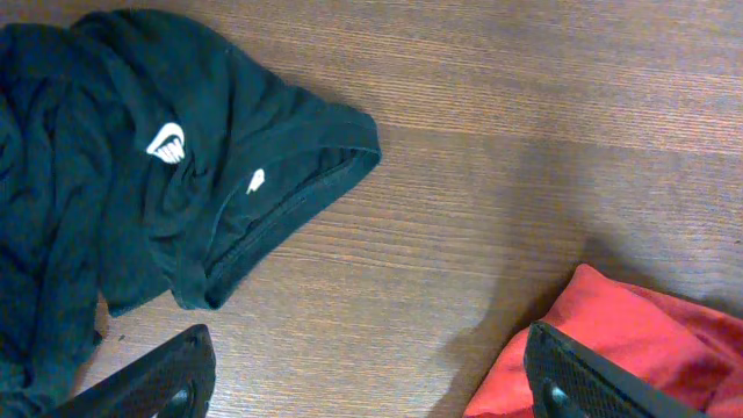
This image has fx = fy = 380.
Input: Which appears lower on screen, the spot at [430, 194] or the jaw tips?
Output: In the camera image, the jaw tips appear lower than the spot at [430, 194].
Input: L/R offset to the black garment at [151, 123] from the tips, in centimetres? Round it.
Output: For the black garment at [151, 123]: 14 centimetres to the left.
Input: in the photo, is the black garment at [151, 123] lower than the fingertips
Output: No.
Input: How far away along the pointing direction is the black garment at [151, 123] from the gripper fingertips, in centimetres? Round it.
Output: 17 centimetres along the approach axis.
